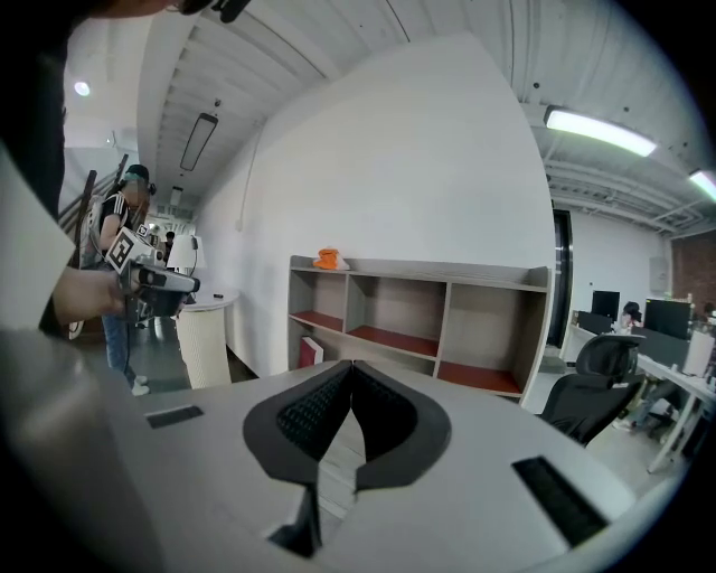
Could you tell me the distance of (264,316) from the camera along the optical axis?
1079 mm

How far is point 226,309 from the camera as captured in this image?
1.517 metres

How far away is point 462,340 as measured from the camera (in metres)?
0.484

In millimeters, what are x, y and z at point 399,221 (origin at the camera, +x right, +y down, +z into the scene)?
(165, -227, 597)

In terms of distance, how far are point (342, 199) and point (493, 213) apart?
23.93 inches

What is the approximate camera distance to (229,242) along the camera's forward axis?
1490 millimetres

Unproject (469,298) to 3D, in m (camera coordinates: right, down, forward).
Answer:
(0.363, 0.052, 0.478)

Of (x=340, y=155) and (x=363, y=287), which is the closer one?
(x=363, y=287)

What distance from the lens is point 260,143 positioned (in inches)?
51.13

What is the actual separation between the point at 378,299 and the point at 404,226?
290 millimetres

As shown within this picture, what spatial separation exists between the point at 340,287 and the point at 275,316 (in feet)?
1.802

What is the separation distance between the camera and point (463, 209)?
1.576ft

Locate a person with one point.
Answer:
(110, 232)

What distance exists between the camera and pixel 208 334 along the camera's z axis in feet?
2.587

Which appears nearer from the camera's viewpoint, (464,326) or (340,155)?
(464,326)

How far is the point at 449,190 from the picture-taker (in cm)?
50.1

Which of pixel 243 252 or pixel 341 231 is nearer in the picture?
pixel 341 231

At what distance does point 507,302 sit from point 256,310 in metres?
1.414
